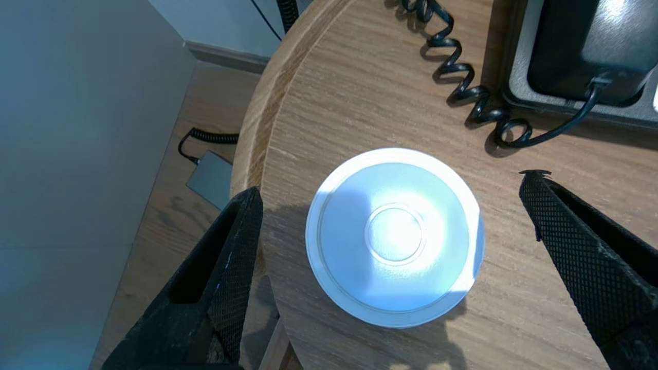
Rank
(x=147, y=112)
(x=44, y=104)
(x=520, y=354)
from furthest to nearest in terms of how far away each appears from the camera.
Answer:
(x=147, y=112)
(x=44, y=104)
(x=520, y=354)

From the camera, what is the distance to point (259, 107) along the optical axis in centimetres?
21.6

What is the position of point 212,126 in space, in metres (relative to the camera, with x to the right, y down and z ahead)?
(-0.286, -0.146, 0.781)

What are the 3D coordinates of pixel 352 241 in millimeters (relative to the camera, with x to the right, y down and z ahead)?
(9, 24, 146)

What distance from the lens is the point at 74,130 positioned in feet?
1.840

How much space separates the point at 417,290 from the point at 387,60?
14.9 centimetres

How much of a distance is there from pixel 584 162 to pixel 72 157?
725 mm

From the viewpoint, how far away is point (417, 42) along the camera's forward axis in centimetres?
21.6

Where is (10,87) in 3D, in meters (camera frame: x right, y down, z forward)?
(-0.453, -0.140, 0.454)

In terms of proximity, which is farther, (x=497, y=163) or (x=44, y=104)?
(x=44, y=104)

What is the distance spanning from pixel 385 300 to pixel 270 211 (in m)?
0.092

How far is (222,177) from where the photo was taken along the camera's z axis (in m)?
0.739

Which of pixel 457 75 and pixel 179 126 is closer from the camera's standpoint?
pixel 457 75

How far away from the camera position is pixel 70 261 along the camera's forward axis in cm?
65.3

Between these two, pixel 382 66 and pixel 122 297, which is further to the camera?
pixel 122 297

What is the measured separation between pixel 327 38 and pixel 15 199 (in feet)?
1.943

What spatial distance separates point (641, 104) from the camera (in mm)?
172

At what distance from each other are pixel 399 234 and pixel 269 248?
8.8 cm

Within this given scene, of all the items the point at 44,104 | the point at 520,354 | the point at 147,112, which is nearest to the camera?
the point at 520,354

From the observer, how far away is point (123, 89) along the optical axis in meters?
0.622

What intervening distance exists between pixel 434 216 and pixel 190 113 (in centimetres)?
77.2

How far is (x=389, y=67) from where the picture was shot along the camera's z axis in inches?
8.53

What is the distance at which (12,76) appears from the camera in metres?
0.451
